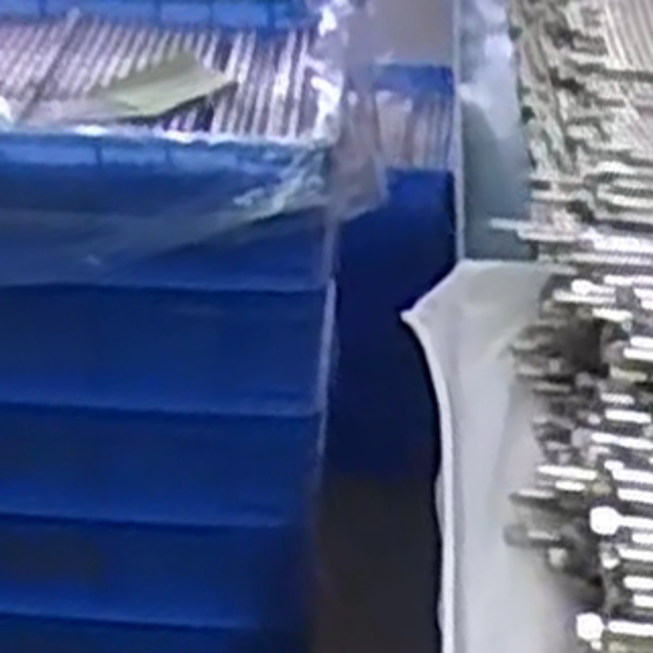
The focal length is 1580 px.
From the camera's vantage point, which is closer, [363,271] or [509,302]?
[509,302]

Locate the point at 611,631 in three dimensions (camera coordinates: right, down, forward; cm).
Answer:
(10.1, 10.8, 56.8)

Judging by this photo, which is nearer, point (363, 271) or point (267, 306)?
point (267, 306)

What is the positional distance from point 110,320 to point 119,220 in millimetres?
76

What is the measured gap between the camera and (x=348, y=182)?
3.567 feet

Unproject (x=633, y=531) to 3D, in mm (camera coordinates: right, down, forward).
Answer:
(111, 75, 584)

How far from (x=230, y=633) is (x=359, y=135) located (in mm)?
403

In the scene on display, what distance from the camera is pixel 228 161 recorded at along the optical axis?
107.2 centimetres

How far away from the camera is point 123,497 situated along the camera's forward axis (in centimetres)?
120.4

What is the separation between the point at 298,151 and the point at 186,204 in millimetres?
82

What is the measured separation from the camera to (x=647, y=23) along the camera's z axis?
1065mm

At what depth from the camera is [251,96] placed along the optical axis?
121.9 cm

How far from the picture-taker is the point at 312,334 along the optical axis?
113.6cm

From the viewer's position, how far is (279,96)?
3.957 feet

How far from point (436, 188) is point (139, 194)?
685mm

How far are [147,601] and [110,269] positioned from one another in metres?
0.298

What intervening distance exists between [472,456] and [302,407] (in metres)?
0.419

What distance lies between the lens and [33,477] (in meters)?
1.203

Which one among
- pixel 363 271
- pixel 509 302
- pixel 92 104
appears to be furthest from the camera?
pixel 363 271

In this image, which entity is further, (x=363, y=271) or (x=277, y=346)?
(x=363, y=271)

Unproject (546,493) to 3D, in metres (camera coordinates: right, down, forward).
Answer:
(0.093, 0.071, 0.682)

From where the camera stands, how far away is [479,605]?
65.2cm

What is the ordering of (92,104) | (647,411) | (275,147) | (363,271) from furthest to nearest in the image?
(363,271) > (92,104) > (275,147) > (647,411)
